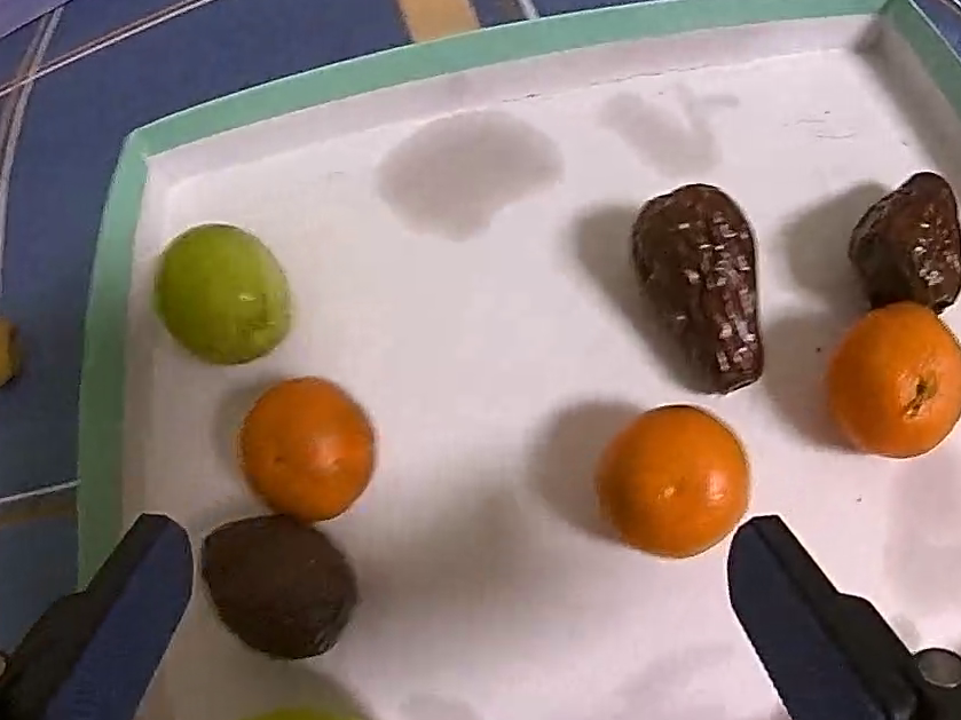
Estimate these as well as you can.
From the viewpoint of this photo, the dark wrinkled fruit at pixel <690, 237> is 16.9 centimetres away.
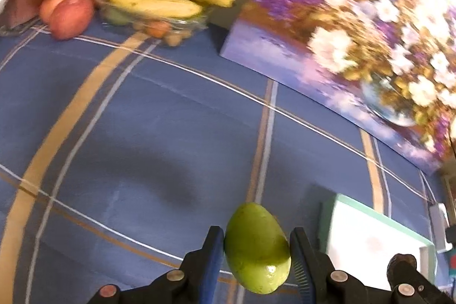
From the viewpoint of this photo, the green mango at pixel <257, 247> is 10.7 centimetres away.
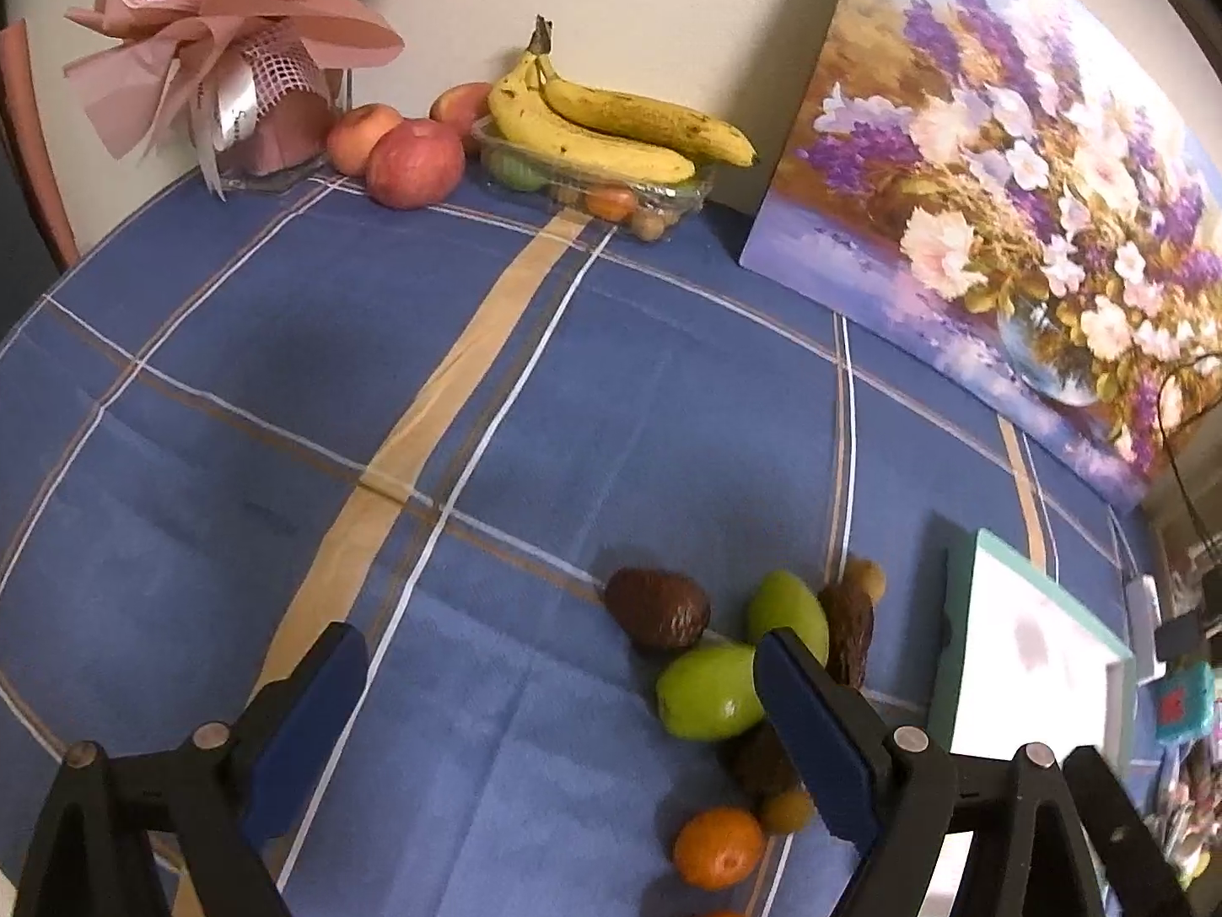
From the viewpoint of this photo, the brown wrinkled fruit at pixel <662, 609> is 19.6 centimetres away.
